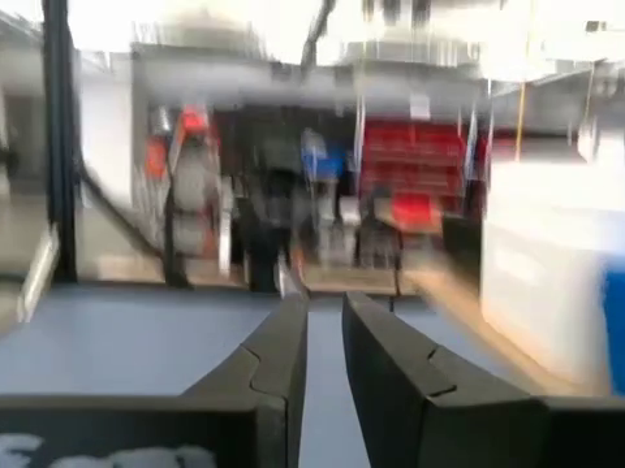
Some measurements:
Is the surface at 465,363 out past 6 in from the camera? no
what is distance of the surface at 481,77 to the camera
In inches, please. approx. 122.4 in
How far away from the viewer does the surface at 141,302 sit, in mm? approx. 736 mm
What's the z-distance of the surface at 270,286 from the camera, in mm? approx. 779 mm
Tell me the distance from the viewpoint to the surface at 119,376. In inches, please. approx. 19.4 in
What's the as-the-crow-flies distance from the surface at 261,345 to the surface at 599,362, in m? approx. 0.241 m
